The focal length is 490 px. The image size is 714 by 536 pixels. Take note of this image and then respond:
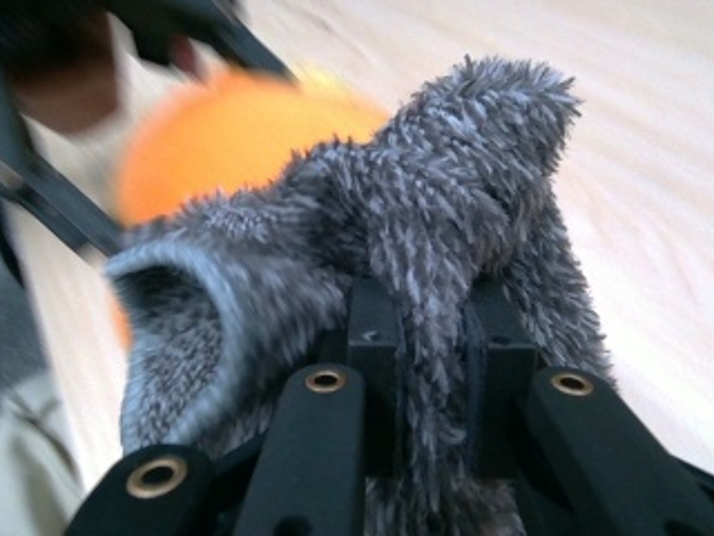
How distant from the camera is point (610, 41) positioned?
319 millimetres

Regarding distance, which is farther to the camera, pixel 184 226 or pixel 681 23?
pixel 681 23

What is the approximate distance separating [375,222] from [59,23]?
0.495 ft

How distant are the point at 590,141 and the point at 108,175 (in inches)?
11.31

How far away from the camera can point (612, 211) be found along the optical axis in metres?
0.226

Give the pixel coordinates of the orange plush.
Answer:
(222, 135)

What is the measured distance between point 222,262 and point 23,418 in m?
0.313

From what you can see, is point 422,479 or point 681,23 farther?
point 681,23

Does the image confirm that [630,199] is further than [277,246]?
Yes

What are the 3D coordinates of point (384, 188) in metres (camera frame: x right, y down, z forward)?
(0.005, -0.014, 0.085)

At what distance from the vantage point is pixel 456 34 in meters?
0.357

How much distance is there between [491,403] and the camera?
0.073m

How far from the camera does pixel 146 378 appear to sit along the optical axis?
9.5 cm

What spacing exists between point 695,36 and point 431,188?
335 mm

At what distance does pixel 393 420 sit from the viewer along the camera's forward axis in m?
0.074

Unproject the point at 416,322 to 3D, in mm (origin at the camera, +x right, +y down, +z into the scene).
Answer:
(10, 9, 81)

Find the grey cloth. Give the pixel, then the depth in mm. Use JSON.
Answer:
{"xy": [425, 235], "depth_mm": 83}

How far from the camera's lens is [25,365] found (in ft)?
3.710

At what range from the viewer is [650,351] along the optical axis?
0.179 metres
